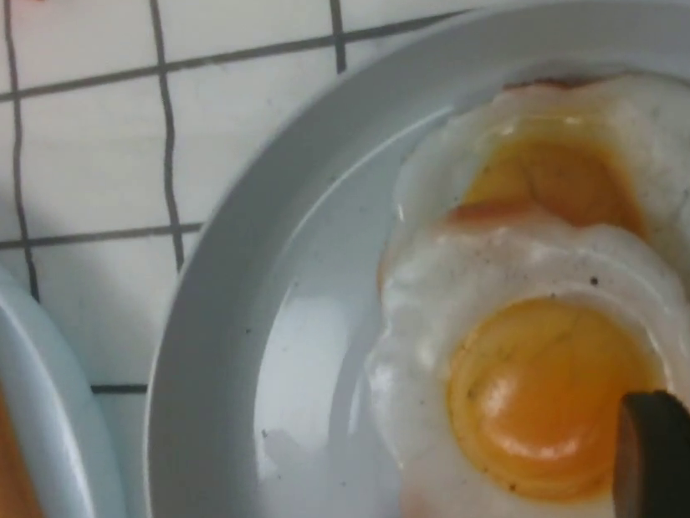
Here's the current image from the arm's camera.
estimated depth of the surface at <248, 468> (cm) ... 19
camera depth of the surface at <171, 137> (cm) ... 20
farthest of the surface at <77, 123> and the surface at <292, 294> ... surface at <77, 123>
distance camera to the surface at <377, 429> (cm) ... 18
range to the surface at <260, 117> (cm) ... 19
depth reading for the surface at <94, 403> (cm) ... 21
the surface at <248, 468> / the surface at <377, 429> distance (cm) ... 4
